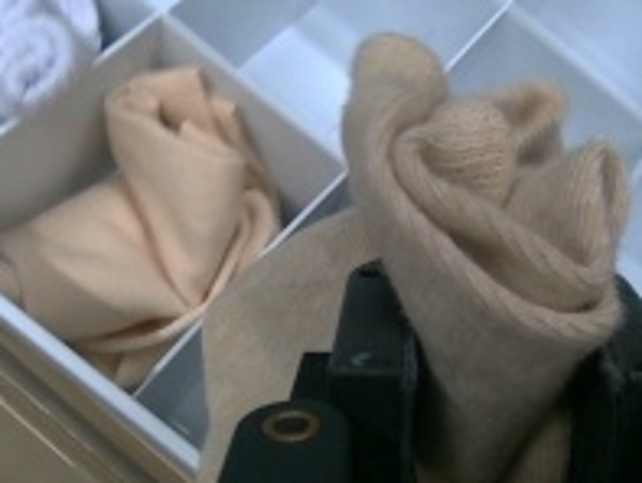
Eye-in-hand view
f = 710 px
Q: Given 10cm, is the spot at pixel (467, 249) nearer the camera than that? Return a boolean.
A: true
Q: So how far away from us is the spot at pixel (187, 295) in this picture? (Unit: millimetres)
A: 182mm
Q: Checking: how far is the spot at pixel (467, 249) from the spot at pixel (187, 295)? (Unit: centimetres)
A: 11.3cm
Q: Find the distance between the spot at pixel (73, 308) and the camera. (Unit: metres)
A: 0.170m
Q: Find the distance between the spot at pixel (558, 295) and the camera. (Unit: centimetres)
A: 7.8cm
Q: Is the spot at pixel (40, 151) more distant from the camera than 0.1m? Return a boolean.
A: true
